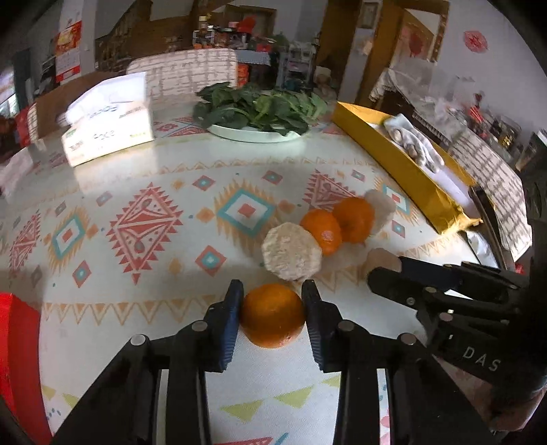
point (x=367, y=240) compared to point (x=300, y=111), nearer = point (x=367, y=240)
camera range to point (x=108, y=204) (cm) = 16.0
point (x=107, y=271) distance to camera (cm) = 11.9
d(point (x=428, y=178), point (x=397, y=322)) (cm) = 17.5
